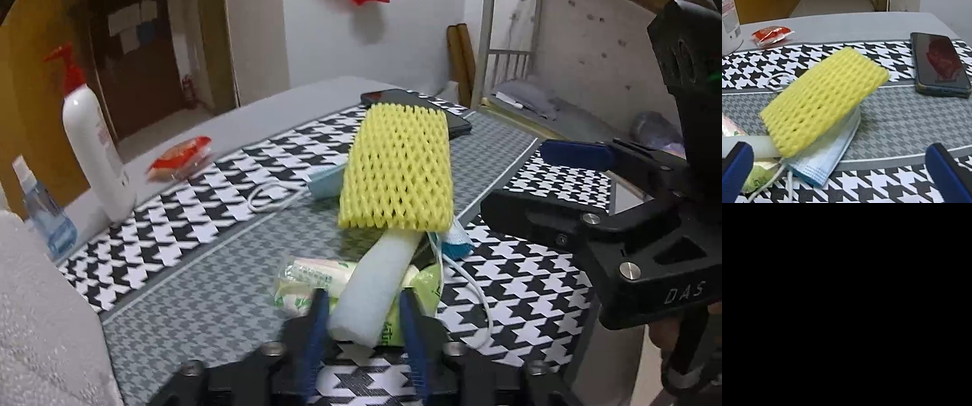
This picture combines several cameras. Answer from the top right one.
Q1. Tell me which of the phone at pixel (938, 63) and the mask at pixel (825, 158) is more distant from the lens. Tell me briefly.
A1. Looks like the phone.

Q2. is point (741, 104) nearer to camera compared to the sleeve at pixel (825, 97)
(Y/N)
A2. N

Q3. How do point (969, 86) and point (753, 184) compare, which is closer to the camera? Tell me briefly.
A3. That would be point (753, 184).

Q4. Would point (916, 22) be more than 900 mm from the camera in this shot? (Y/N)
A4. N

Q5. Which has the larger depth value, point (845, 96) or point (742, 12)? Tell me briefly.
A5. Point (742, 12) is deeper.

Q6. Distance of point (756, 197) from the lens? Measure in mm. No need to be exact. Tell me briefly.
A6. It's about 154 mm away.

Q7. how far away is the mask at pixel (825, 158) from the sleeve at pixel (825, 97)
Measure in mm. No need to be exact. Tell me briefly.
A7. I'd say 51 mm.

